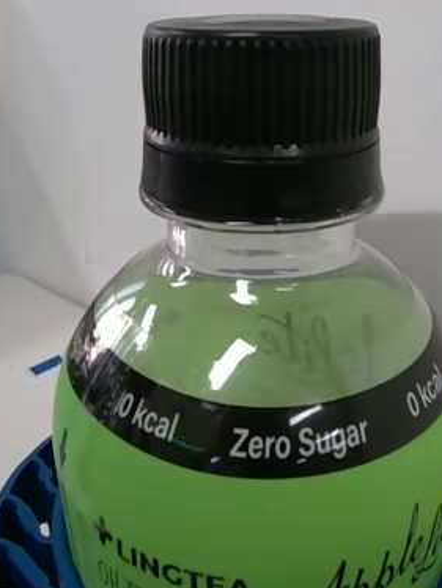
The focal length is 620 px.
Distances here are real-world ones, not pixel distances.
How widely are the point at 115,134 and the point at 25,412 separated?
0.288 m

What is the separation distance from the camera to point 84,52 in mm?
630

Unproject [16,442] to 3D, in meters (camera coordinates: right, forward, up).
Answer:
(-0.177, 0.567, -0.127)

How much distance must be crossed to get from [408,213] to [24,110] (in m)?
0.538

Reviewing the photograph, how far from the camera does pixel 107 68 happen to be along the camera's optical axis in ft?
2.011

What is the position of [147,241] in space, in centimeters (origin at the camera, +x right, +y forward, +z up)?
(-7.9, 67.0, 5.8)

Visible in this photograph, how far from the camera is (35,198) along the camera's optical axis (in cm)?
79.4

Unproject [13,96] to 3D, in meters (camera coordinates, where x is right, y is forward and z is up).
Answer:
(-0.257, 0.751, 0.244)

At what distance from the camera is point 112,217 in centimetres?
69.9

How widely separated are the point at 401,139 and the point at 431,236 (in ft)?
0.235

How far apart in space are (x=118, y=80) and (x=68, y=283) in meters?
0.298

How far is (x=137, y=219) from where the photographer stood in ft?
2.187

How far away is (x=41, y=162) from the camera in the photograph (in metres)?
0.759

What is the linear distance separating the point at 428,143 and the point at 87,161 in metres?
0.424

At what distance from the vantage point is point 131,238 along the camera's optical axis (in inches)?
26.98

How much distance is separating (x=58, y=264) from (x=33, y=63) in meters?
0.253

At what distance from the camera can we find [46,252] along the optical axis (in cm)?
82.0

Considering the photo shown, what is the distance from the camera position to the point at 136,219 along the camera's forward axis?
669 mm
